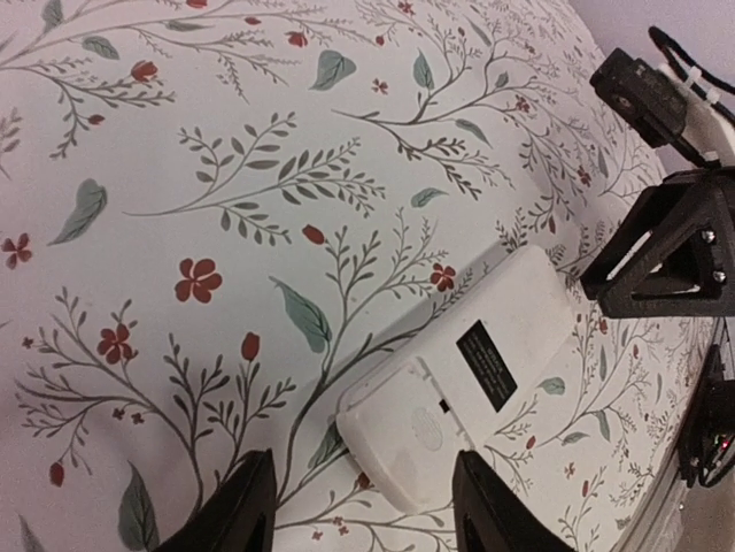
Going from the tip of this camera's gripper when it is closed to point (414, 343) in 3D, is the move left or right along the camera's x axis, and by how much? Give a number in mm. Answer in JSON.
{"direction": "right", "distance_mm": 18}

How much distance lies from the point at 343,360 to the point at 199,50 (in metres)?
0.148

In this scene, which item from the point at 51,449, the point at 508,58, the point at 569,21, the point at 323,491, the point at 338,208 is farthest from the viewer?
the point at 569,21

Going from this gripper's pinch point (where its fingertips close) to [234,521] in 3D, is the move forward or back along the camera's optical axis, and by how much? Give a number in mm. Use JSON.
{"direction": "back", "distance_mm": 28}

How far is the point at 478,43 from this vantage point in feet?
0.810

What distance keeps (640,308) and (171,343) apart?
208 millimetres

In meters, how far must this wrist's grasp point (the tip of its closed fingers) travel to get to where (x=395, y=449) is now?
0.034

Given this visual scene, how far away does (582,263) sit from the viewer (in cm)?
23.5

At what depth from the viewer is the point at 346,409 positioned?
0.124 meters

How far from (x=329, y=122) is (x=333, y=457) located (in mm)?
139

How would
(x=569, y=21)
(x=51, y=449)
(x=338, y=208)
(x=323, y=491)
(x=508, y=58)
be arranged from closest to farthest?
(x=51, y=449) → (x=323, y=491) → (x=338, y=208) → (x=508, y=58) → (x=569, y=21)

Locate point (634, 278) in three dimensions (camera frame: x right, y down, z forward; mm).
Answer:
(132, 4, 160)

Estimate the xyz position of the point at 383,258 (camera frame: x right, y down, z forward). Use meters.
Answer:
(0.008, -0.005, 0.163)

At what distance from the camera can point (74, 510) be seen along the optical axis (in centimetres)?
8.7

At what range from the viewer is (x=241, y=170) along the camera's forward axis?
0.143 m

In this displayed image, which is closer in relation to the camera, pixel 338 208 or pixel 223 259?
pixel 223 259

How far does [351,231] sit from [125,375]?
0.333ft

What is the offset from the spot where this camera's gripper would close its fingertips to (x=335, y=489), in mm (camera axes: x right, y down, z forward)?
(-11, 28, 37)

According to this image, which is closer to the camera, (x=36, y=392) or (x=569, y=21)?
(x=36, y=392)

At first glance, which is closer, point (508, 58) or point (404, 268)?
point (404, 268)

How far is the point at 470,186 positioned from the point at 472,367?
9.7 centimetres

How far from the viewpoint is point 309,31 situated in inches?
6.96

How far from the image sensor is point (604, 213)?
0.269 meters

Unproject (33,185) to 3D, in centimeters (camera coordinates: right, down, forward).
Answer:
(-11.9, -3.0, 10.4)

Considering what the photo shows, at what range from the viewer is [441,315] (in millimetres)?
155

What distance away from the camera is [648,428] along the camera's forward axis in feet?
0.793

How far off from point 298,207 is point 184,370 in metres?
0.074
